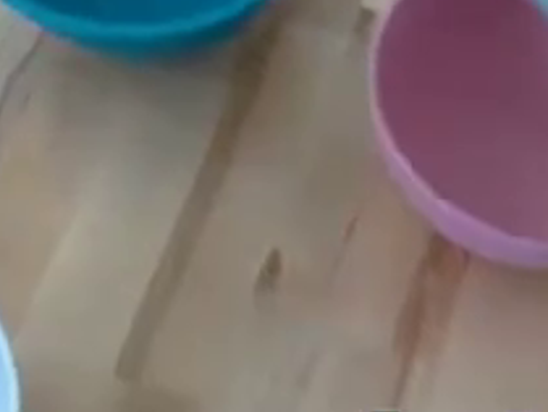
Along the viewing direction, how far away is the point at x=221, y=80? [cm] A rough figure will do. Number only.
43
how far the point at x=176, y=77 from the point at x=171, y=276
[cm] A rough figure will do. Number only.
10
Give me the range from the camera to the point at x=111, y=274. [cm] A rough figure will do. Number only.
38
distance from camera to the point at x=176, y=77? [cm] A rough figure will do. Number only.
43
